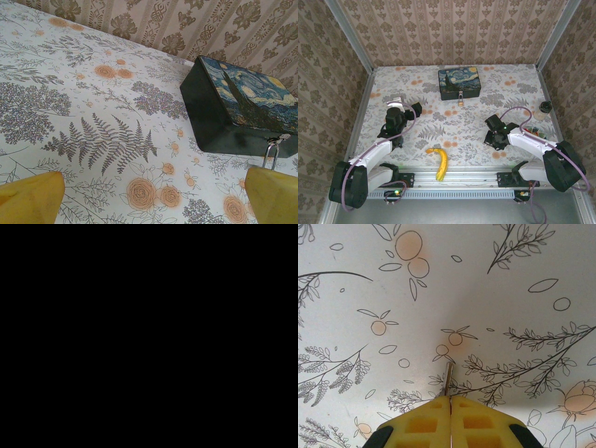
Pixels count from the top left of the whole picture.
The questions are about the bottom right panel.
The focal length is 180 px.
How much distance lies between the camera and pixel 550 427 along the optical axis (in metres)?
0.09

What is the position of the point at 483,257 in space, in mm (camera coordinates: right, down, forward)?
(14, -32, 74)

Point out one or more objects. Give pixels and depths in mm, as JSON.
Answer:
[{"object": "key", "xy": [448, 378], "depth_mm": 95}]

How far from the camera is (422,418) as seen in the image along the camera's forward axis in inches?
2.81

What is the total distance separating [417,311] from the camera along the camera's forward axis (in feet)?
0.28

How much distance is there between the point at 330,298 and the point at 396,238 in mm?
47

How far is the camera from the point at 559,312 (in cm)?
7.6

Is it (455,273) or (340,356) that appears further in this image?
(340,356)

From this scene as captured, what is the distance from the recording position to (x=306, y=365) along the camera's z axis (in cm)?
11.1

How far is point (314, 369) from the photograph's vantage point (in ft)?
0.36

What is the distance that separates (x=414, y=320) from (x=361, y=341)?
34mm

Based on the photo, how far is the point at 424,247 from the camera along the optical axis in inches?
3.03

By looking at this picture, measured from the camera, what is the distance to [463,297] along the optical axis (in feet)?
0.27

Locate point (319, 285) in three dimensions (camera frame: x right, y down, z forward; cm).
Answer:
(-6.6, -2.6, 9.2)

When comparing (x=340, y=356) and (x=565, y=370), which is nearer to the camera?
(x=565, y=370)

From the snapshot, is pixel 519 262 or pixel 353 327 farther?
pixel 353 327

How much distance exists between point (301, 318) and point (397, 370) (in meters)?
0.06
